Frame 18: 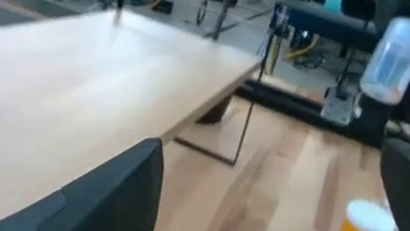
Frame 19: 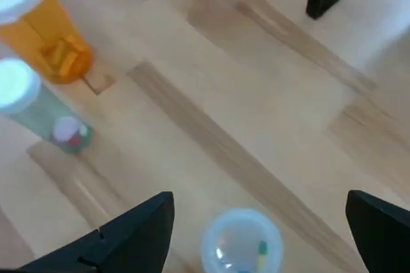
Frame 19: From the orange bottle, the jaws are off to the right as seen in the photo.
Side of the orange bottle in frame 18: right.
